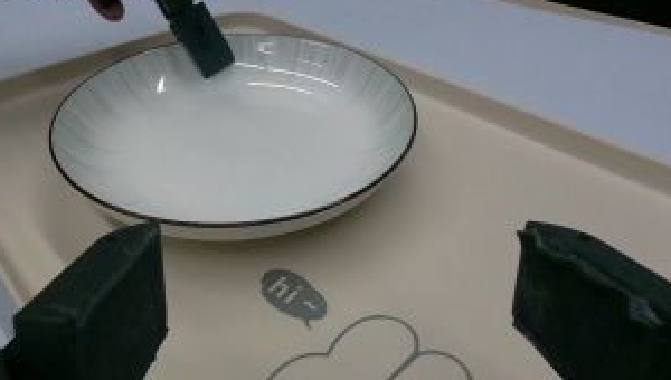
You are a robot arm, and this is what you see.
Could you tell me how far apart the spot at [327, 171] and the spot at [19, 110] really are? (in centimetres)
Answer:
Roughly 21.0 centimetres in a straight line.
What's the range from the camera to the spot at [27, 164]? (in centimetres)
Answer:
The spot at [27, 164] sits about 25.8 centimetres away.
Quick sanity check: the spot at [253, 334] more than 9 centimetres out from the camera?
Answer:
Yes
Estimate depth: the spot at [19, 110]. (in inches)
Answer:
About 11.9 inches from the camera.
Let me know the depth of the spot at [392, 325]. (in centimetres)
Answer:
The depth is 18.2 centimetres.
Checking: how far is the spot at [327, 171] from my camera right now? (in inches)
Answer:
Approximately 10.2 inches.
